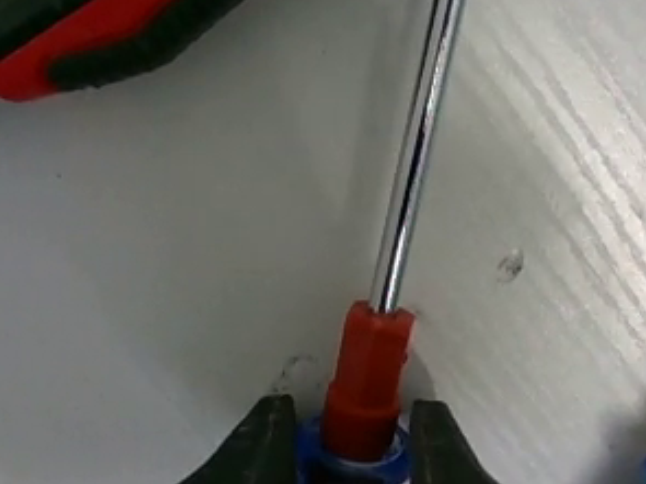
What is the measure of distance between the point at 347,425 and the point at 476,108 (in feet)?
0.177

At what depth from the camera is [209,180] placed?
13.6cm

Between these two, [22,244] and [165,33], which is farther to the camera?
[22,244]

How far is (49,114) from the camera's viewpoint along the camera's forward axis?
0.438ft

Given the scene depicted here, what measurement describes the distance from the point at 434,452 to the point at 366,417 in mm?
25

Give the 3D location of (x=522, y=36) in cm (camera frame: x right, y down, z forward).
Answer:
(3.0, -3.0, 12.8)

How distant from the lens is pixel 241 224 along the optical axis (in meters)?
0.137

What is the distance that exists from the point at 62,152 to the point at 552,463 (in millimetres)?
97

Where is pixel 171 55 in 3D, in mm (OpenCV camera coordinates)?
(-20, -25, 119)

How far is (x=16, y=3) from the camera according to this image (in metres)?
0.114

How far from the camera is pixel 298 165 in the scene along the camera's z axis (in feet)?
0.441

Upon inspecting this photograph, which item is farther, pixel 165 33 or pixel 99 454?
pixel 99 454

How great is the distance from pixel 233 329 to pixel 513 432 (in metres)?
0.052

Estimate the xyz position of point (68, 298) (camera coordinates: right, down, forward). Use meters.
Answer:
(-0.041, 0.009, 0.142)

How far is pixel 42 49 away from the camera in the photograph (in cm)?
11.5

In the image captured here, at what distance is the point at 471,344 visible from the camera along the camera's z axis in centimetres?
14.2

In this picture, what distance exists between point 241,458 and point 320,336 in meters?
0.036

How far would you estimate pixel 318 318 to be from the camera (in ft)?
0.464

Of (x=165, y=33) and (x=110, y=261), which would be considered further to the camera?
(x=110, y=261)

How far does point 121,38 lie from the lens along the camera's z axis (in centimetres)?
11.4
